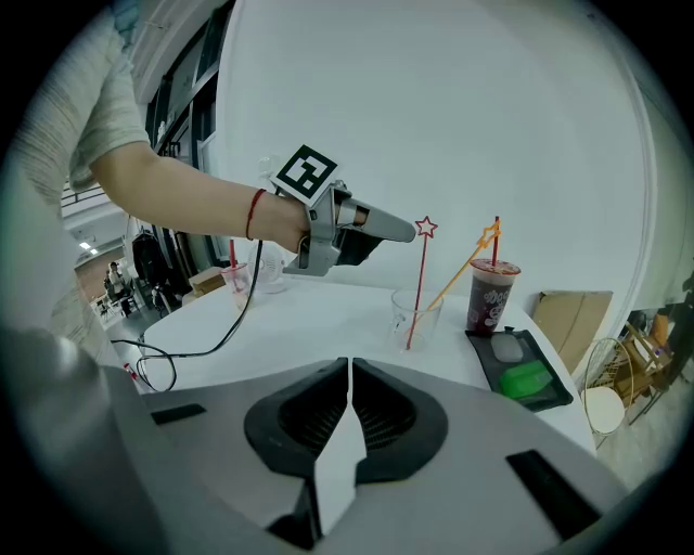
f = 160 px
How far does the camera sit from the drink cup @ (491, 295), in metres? about 0.228 metres
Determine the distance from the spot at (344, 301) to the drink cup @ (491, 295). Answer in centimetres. about 35.7 centimetres
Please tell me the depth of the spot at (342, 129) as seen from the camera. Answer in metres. about 0.461 metres
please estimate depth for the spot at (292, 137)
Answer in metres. about 0.523 metres
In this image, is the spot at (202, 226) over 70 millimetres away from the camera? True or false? true
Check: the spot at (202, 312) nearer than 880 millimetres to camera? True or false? true
